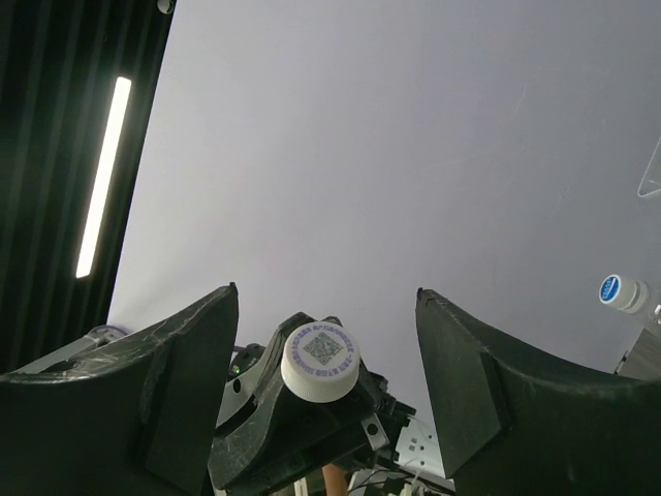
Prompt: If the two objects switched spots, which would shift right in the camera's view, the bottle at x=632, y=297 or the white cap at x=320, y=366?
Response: the white cap

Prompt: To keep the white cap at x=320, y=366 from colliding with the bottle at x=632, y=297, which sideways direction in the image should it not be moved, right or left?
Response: right

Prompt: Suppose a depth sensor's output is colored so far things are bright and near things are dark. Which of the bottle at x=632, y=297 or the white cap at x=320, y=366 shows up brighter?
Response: the bottle

